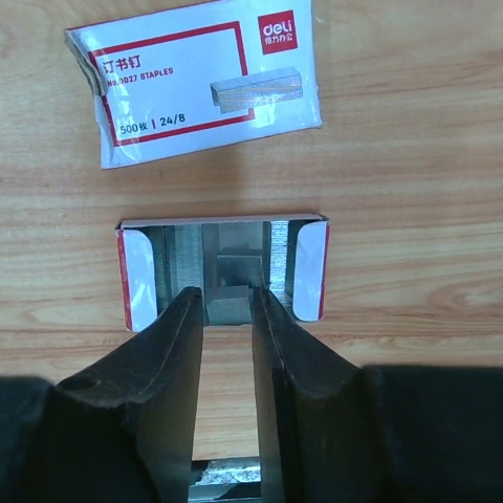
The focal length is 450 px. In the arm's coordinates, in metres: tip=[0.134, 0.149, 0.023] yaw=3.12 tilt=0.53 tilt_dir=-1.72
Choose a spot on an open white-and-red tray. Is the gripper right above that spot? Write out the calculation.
Open white-and-red tray: pixel (310, 275)
Where the gripper would land: (208, 288)
Gap right in the image: about 0.036 m
Gap up in the image: about 0.006 m
Image right, in the arm's axes = (cos(yaw), sin(yaw)) = (cos(3.12), sin(3.12)) = (-1.000, 0.022)
Image up, in the arm's axes = (-sin(yaw), cos(yaw)) = (-0.022, -1.000)
Move = gap right * image right + gap up * image up = 0.036 * (-1.000, 0.022) + 0.006 * (-0.022, -1.000) = (-0.036, -0.005) m
New position = tip + move = (0.134, 0.149) + (-0.036, -0.005) = (0.098, 0.144) m
Distance to move = sqrt((-0.036)^2 + (-0.005)^2) = 0.036 m
Lined up (within 0.02 m)? 0.036 >= 0.02, so no
